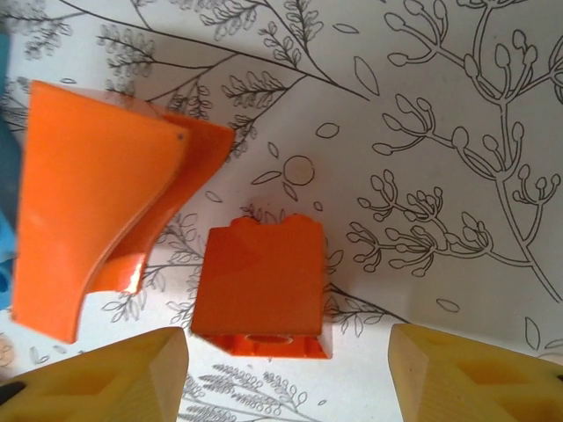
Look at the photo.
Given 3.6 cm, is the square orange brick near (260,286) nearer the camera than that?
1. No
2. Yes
1
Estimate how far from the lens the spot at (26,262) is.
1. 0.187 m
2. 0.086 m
2
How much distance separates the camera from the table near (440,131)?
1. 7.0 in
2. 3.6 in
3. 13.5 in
2
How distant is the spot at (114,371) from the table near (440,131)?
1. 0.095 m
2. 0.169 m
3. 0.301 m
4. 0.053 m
1
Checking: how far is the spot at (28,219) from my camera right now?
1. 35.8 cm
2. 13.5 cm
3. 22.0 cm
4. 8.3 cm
4
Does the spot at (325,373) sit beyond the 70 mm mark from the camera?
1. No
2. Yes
2
